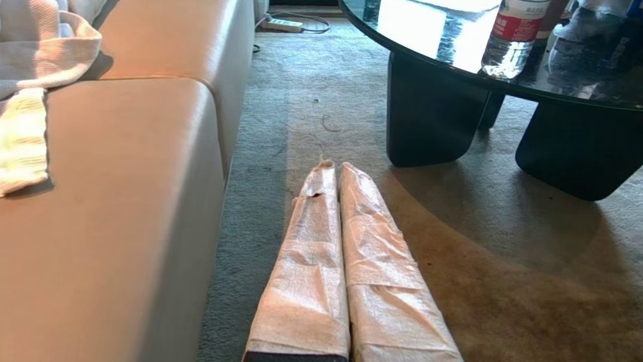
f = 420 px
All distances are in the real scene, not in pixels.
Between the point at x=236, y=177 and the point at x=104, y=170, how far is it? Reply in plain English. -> The distance of the point at x=104, y=170 from the point at x=236, y=177 is about 0.663 metres.
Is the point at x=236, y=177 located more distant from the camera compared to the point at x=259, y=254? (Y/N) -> Y
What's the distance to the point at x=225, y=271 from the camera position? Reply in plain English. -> The point at x=225, y=271 lies at roughly 0.886 metres from the camera.
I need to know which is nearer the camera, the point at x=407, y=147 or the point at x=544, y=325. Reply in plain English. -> Between the point at x=407, y=147 and the point at x=544, y=325, the one more in the foreground is the point at x=544, y=325.
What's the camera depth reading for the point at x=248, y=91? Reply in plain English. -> The distance between the lens and the point at x=248, y=91 is 1.475 metres.
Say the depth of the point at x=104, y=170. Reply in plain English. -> The point at x=104, y=170 appears at a camera distance of 0.460 metres.
